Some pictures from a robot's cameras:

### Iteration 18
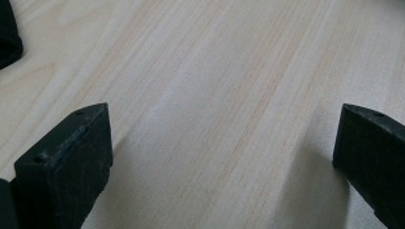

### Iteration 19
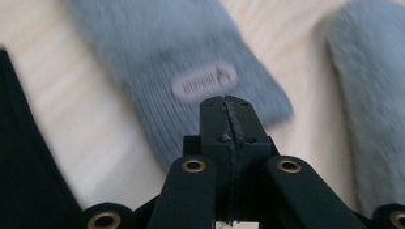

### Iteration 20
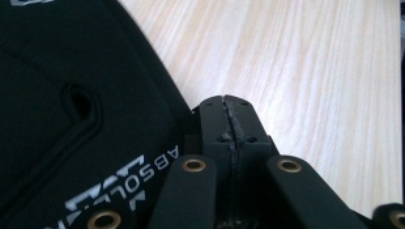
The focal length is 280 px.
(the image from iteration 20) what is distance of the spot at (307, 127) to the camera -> Along the camera's viewing axis, the spot at (307, 127) is 14.8 centimetres out.
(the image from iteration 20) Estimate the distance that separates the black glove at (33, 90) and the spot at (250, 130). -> The Euclidean distance from the black glove at (33, 90) to the spot at (250, 130) measures 7.4 centimetres.
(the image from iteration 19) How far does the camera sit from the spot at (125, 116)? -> The camera sees the spot at (125, 116) at a depth of 17.5 centimetres.
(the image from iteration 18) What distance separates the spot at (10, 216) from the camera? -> The spot at (10, 216) lies at roughly 5.0 centimetres from the camera.
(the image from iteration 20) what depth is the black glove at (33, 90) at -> Looking through the camera, the black glove at (33, 90) is about 9.6 centimetres away.
